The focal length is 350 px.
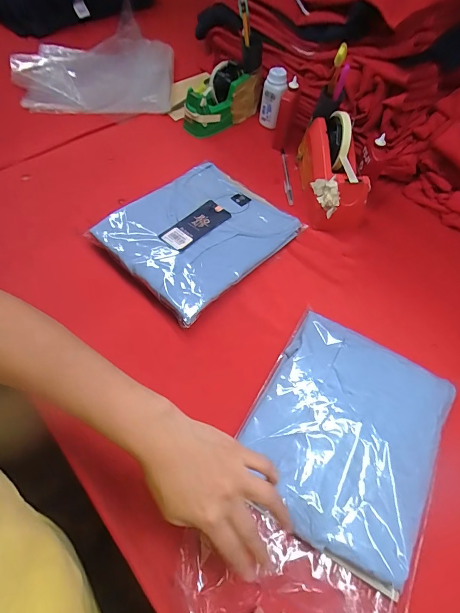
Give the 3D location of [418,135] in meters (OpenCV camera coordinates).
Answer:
(0.317, -0.288, 0.593)

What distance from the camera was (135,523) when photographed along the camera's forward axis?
364 mm

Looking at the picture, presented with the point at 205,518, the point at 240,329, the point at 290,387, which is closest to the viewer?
the point at 205,518

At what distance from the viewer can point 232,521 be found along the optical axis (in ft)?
0.973

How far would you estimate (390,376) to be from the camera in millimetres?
430

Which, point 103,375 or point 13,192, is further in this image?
point 13,192

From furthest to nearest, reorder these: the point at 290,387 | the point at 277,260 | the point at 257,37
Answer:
the point at 257,37 → the point at 277,260 → the point at 290,387

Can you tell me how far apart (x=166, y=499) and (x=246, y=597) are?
143 millimetres

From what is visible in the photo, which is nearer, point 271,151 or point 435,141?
point 435,141

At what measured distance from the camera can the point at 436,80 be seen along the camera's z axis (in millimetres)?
578

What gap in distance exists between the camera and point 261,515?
374 millimetres

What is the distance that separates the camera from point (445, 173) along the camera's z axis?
604 millimetres

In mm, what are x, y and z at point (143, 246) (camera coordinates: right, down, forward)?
(-122, -84, 499)

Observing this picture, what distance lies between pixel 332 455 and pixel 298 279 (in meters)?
0.253

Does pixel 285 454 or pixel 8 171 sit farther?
pixel 8 171

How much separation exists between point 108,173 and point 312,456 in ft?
1.836

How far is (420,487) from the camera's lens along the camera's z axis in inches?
14.86

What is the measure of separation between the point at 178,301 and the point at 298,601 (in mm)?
344

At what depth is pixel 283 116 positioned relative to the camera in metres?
0.633

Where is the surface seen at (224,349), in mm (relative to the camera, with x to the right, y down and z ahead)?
(-7, 57, 463)

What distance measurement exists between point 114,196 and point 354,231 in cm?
40.7

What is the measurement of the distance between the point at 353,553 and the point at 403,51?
677 mm

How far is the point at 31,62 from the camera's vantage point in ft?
2.512
